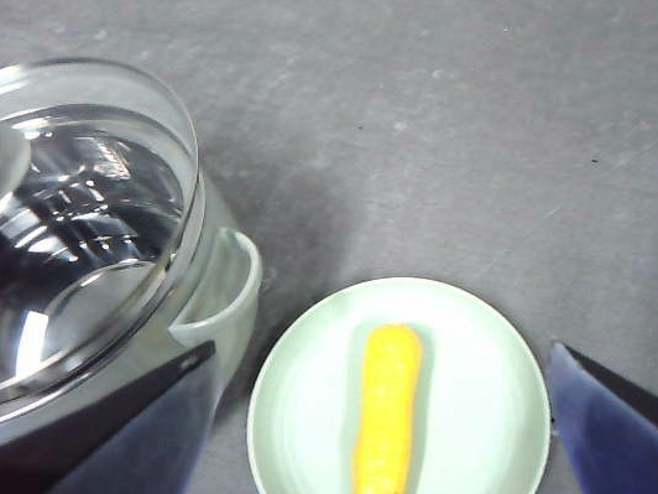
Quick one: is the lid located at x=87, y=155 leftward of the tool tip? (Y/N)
Y
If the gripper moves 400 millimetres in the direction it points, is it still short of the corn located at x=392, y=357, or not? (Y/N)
N
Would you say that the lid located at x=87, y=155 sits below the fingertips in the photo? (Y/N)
N.
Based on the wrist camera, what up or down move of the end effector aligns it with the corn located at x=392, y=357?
Target offset 133 millimetres down.
